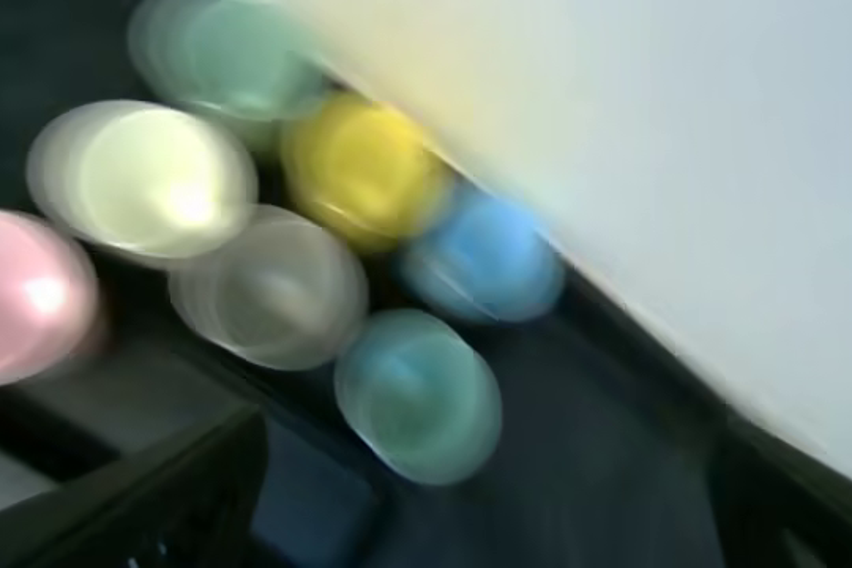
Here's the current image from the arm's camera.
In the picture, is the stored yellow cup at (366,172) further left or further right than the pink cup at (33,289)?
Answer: right
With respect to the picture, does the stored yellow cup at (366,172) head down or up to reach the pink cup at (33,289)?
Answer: down
